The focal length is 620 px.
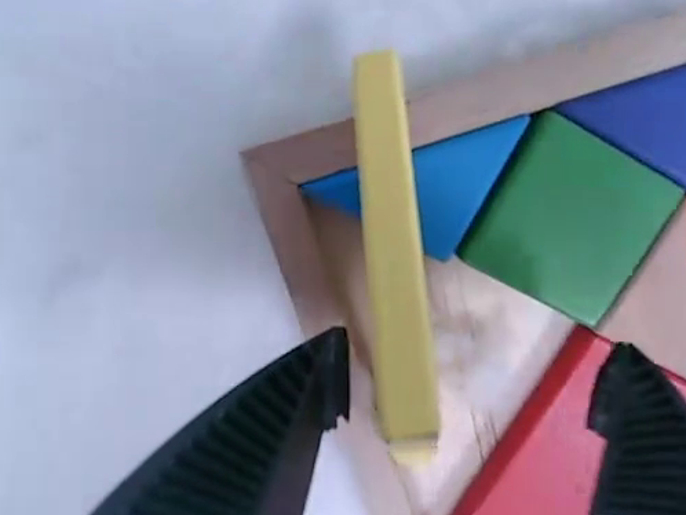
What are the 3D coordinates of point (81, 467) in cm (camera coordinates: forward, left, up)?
(16.0, 6.6, -5.3)

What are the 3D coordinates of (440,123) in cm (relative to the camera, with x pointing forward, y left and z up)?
(14.5, -2.2, 3.1)

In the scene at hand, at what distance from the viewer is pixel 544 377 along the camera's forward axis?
6.53 inches

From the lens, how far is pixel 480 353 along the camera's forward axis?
0.162m

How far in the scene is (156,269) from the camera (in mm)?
154

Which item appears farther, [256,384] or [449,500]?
[449,500]

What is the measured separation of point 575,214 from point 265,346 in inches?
3.33

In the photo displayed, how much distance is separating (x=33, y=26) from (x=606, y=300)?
0.151 m

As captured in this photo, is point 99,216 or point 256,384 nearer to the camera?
point 256,384

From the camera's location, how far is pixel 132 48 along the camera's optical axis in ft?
0.470

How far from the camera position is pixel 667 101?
0.497ft

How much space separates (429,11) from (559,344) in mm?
91

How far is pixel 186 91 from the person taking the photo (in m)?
0.145

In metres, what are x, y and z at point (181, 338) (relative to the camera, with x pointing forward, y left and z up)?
(0.158, 0.040, -0.020)

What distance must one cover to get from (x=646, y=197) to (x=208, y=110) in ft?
0.358

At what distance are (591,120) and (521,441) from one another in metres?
0.084

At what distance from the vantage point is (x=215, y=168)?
0.149 meters

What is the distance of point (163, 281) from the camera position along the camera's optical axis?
0.507ft

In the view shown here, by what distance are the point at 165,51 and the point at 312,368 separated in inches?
3.15

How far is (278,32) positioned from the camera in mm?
144

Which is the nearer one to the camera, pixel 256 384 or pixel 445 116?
pixel 256 384
